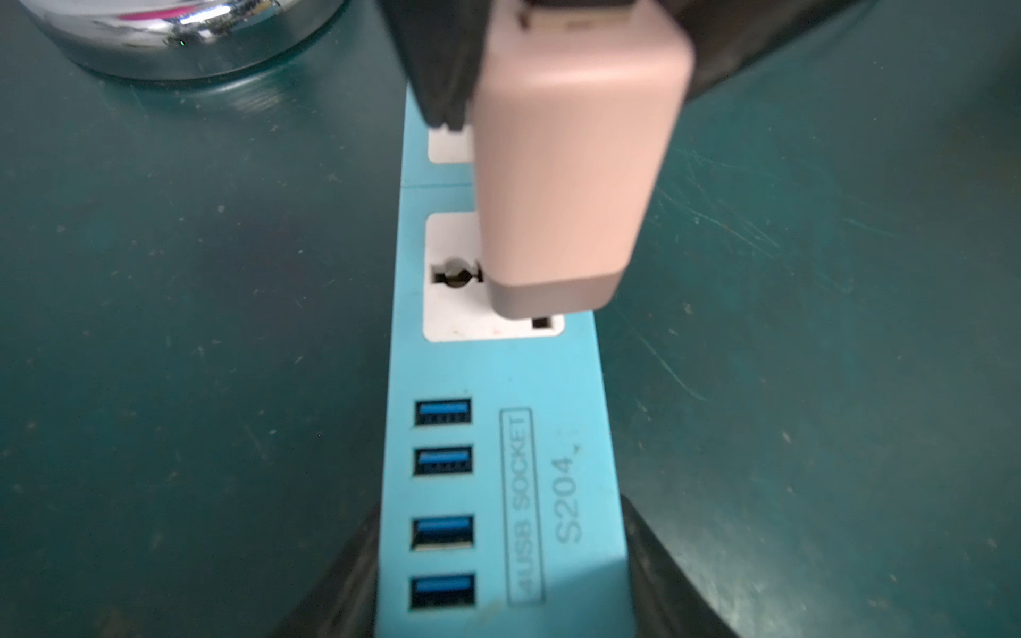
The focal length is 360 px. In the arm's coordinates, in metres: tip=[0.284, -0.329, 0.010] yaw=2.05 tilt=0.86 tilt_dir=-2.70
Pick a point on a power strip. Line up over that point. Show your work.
Power strip: pixel (496, 375)
Spot straight below the gripper: (507, 513)
Offset right in the picture ≈ -0.003 m
Offset up in the picture ≈ 0.029 m
Picture right, in the arm's axes = (cos(yaw), sin(yaw)) = (cos(2.05), sin(2.05)) = (-0.461, 0.887)
Picture up, in the arm's axes = (-sin(yaw), cos(yaw)) = (-0.887, -0.461)
Move = offset right · picture right + offset up · picture up = -0.003 · (-0.461, 0.887) + 0.029 · (-0.887, -0.461) = (-0.024, -0.016) m
New position = tip + move = (0.284, -0.329) + (-0.024, -0.016) = (0.260, -0.345) m
Length of the move = √((-0.024)² + (-0.016)²) = 0.029 m
Lined up to begin with (within 0.02 m)? 0.029 ≥ 0.02, so no
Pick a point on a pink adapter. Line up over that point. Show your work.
Pink adapter: pixel (575, 165)
Spot straight below the gripper: (507, 513)
Offset right in the picture ≈ 0.006 m
Offset up in the picture ≈ 0.046 m
Picture right, in the arm's axes = (cos(yaw), sin(yaw)) = (cos(2.05), sin(2.05)) = (-0.461, 0.887)
Picture up, in the arm's axes = (-sin(yaw), cos(yaw)) = (-0.887, -0.461)
Move = offset right · picture right + offset up · picture up = 0.006 · (-0.461, 0.887) + 0.046 · (-0.887, -0.461) = (-0.044, -0.016) m
New position = tip + move = (0.284, -0.329) + (-0.044, -0.016) = (0.240, -0.345) m
Length of the move = √((-0.044)² + (-0.016)²) = 0.047 m
Lined up to begin with (within 0.02 m)? 0.047 ≥ 0.02, so no
